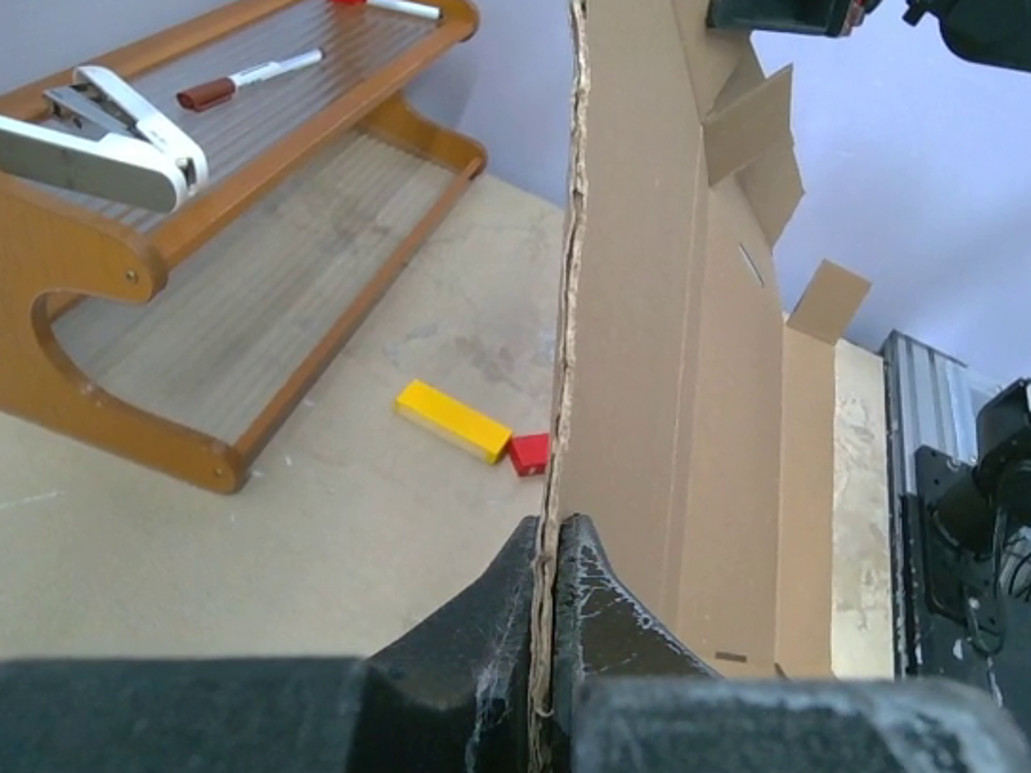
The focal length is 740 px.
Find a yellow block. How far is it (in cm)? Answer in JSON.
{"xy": [426, 405], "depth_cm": 55.4}
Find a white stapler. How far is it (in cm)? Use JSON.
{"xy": [122, 152], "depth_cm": 37.5}
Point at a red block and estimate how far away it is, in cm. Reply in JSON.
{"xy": [526, 451], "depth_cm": 56.4}
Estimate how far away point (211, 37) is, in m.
0.528
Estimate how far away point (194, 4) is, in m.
0.551
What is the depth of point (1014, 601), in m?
0.631
